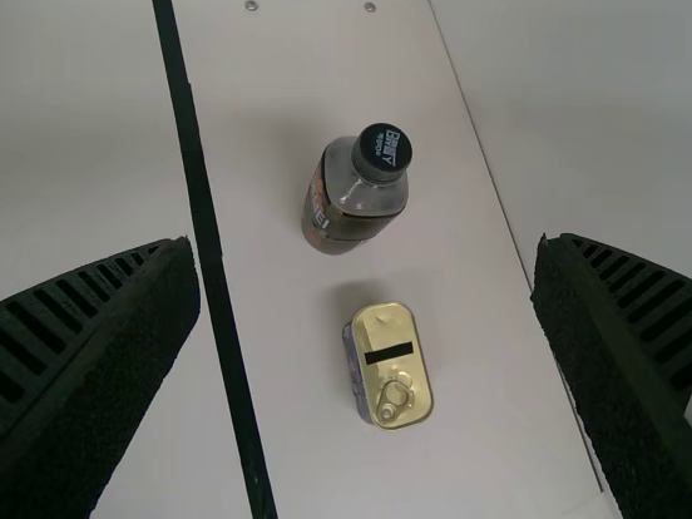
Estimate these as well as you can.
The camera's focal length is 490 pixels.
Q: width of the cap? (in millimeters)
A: 38
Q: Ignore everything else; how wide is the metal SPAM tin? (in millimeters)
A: 61
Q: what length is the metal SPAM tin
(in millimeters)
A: 98
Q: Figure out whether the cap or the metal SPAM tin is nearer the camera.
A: cap
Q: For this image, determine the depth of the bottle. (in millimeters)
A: 351
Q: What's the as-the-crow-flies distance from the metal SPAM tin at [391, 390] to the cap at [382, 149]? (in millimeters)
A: 198
